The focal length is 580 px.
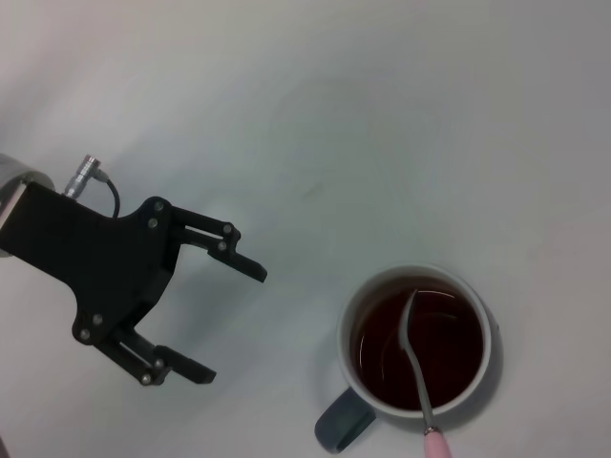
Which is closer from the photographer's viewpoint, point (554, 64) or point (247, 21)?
point (554, 64)

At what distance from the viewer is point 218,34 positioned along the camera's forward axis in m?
0.507

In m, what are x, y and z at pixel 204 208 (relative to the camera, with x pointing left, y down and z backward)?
(0.084, -0.017, -0.454)

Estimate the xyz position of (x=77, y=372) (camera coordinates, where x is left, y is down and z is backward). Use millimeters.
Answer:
(175, 107, -437)

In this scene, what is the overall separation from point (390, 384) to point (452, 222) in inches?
4.70

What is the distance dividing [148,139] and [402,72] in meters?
0.217

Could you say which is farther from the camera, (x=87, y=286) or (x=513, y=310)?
(x=513, y=310)

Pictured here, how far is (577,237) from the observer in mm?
373

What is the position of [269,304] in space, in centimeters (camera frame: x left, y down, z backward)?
(3.0, 5.4, -41.4)

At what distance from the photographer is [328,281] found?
1.337 feet

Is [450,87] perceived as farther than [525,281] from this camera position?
Yes

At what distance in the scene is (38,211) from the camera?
34.1cm

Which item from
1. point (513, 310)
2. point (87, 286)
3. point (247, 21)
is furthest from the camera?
point (247, 21)

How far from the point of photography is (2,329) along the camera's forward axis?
0.467 metres

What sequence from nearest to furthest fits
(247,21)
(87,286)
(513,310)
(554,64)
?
(87,286), (513,310), (554,64), (247,21)

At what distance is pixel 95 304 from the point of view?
32.2 cm

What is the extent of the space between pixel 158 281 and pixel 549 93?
11.59 inches

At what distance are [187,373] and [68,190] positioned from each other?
0.134 meters

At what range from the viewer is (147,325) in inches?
17.09

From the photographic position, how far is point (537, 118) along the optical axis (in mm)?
406

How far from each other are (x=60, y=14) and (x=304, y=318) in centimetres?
39.6

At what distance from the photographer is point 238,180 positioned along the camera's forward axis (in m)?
0.454

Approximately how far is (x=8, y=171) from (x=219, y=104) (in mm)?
186
